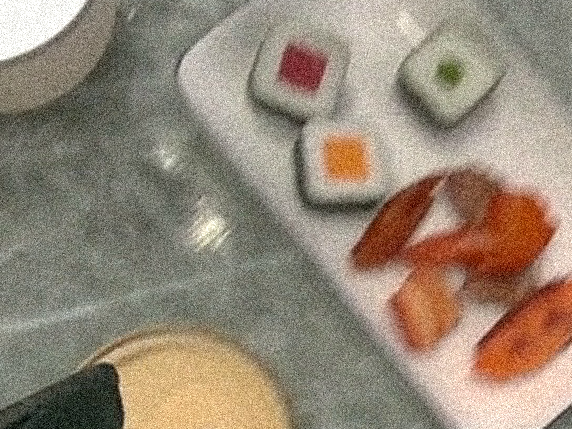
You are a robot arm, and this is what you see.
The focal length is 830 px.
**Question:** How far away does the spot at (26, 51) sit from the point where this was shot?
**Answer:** Roughly 36.0 centimetres.

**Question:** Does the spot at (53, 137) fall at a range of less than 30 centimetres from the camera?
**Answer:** No.

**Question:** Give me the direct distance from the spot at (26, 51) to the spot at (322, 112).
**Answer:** Roughly 13.2 centimetres.

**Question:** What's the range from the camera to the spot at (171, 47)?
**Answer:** Roughly 43.8 centimetres.

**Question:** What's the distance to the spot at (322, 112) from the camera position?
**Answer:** Roughly 40.3 centimetres.

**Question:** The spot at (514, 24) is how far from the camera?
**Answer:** Roughly 46.4 centimetres.

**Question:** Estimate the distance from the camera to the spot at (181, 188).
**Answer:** Roughly 42.1 centimetres.

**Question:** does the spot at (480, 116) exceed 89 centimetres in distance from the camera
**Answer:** No.

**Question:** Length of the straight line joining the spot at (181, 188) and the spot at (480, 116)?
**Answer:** Roughly 15.9 centimetres.

